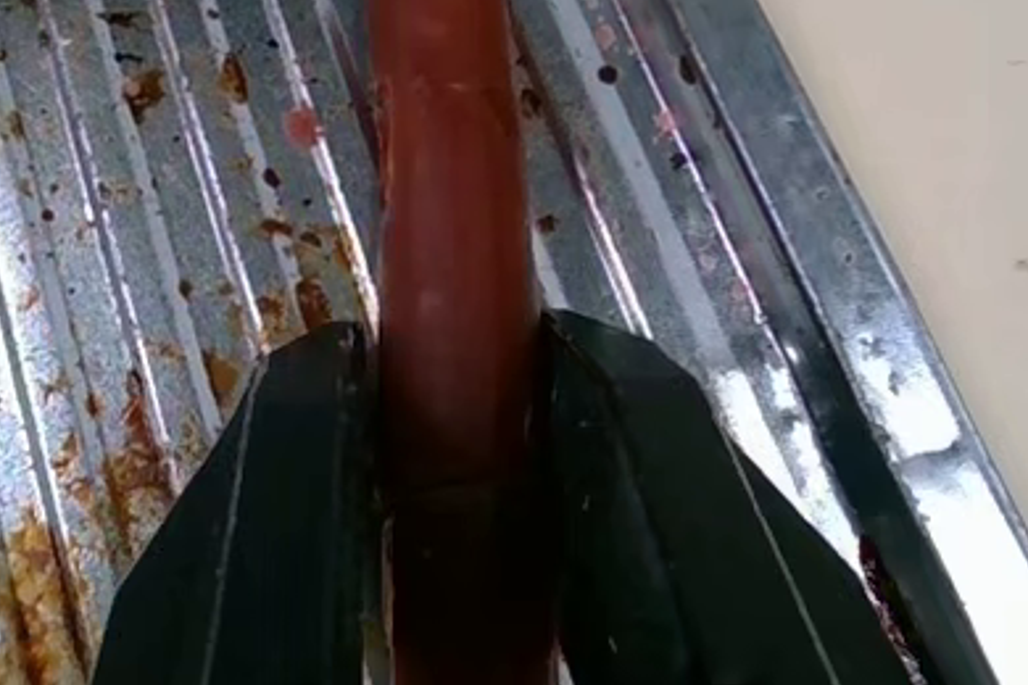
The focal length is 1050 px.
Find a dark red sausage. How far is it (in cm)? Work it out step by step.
Pixel: (446, 109)
Endpoints: (379, 320), (540, 312)
Size in pixels = √((540 − 379)² + (320 − 312)²) = 161 px
Actual size ≈ 1.4 cm
Distance = focal length × actual size / size in pixels = 1050 × 1.4 / 161 = 9.1 cm
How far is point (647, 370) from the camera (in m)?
0.079
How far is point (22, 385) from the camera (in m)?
0.117
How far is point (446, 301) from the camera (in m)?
0.090
